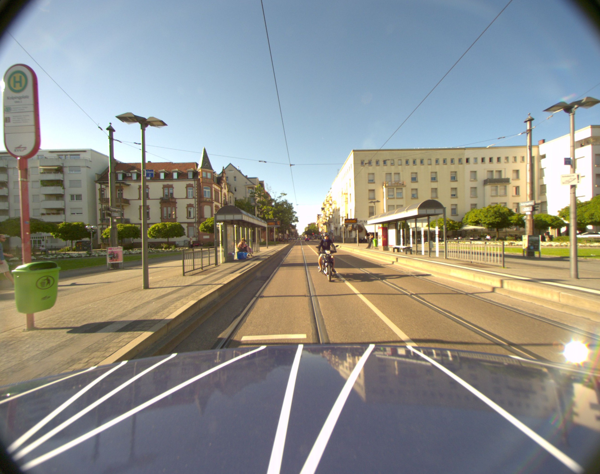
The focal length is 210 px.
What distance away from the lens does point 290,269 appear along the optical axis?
36.2ft

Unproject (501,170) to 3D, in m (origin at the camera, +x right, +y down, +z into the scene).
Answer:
(39.69, -13.67, 41.67)

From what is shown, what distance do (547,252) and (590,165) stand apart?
125 feet

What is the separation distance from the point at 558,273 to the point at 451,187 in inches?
1639

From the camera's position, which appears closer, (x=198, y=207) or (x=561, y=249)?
(x=561, y=249)

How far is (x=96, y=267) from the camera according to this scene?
12.8 metres

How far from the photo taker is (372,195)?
41961 millimetres

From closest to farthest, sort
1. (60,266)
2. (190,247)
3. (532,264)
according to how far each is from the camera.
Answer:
1. (532,264)
2. (60,266)
3. (190,247)

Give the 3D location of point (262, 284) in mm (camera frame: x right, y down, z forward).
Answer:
(-1417, 1643, 7751)

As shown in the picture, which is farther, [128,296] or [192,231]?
[192,231]

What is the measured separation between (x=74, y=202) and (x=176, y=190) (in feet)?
66.5

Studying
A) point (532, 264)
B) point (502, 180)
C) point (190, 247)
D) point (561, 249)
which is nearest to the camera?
point (532, 264)

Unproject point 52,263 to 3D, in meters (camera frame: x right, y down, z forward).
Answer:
(-17.16, 1.65, 14.56)

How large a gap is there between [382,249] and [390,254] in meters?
2.49

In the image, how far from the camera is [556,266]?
30.5 feet

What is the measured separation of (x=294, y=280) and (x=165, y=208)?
43769 millimetres

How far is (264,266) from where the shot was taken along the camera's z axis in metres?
11.3

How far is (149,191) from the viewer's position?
4216 cm

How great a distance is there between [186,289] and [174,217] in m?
42.8

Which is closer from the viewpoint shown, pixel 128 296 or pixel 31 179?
pixel 128 296

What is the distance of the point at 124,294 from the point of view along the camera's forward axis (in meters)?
5.91

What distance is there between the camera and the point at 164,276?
346 inches

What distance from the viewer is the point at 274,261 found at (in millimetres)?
14517
